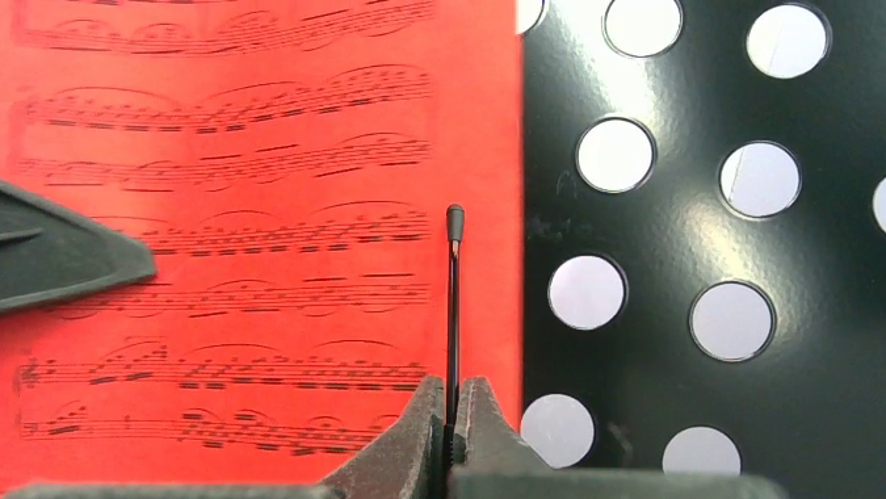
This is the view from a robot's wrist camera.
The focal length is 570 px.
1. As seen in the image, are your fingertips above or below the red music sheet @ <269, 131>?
below
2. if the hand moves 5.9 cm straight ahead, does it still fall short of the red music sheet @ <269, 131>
yes
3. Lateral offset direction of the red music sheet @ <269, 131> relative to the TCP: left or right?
left
